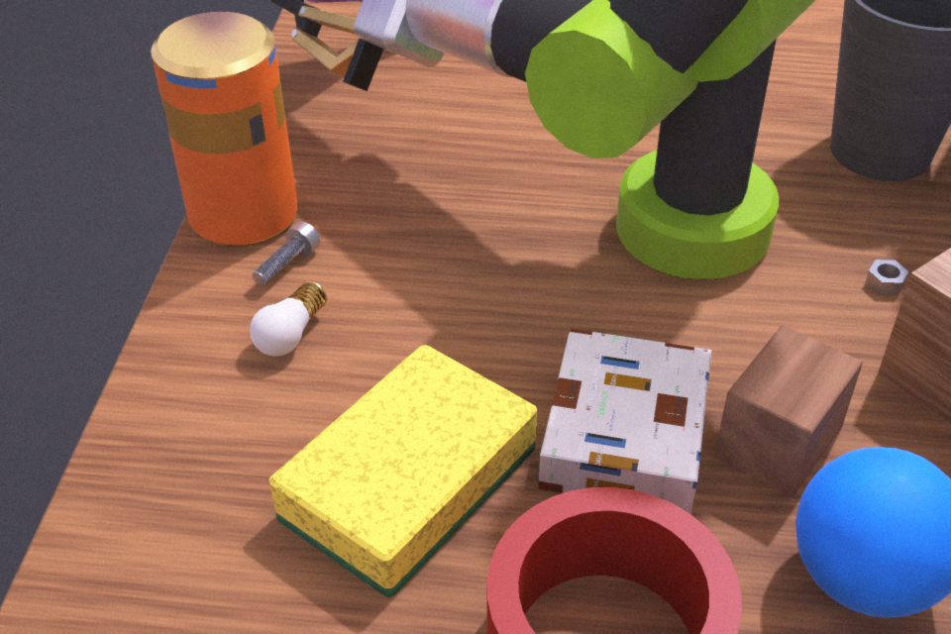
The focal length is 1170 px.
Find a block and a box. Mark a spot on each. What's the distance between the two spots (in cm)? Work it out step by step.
Block: at (787, 409), depth ≈ 53.5 cm
Box: at (626, 417), depth ≈ 56.1 cm
Difference across the image ≈ 7.0 cm
Depth difference = 56.1 - 53.5 = 2.6 cm
Total distance = sqrt(difference across the image^2 + depth difference^2) = sqrt(7.0^2 + 2.6^2) = 7.5 cm
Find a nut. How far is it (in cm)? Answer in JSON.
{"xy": [887, 277], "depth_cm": 67.2}
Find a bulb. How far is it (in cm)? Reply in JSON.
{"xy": [286, 320], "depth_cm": 61.4}
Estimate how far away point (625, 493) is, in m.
0.501
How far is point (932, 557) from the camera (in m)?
0.467
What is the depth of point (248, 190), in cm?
66.5
